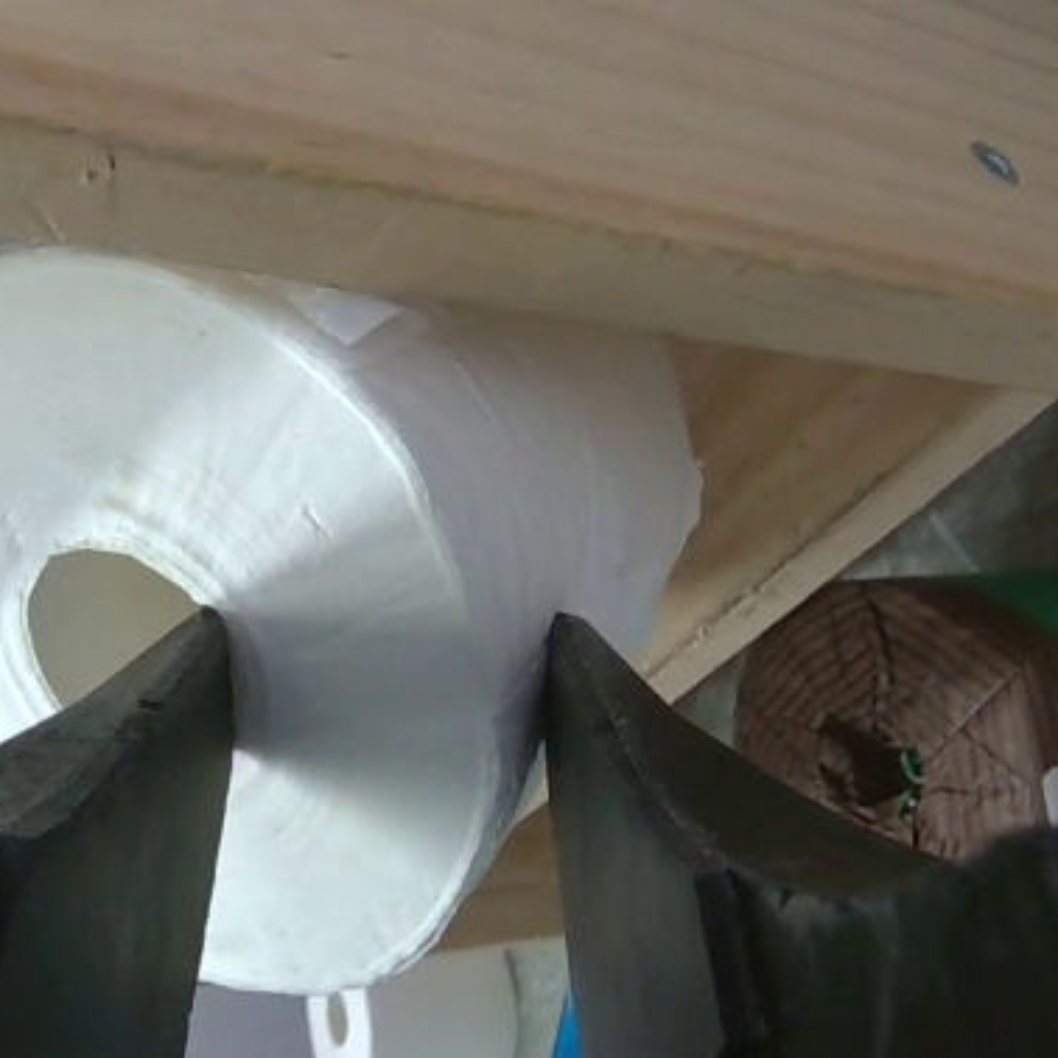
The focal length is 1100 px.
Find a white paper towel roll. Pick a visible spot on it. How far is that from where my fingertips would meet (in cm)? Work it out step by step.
Where the fingertips would meet: pixel (388, 646), depth ≈ 14.9 cm
White paper towel roll: pixel (435, 1031), depth ≈ 66.5 cm
Ahead = object depth - fingertip depth = 66.5 - 14.9 = 51.6 cm
Right of the fingertips ≈ 1.0 cm
Down from the fingertips ≈ 29.8 cm
Total distance = √(ahead² + right² + down²) = √(51.6² + 1.0² + 29.8²) = 59.6 cm
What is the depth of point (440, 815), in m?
0.138
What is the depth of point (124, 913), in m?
0.096
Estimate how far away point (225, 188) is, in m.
0.107
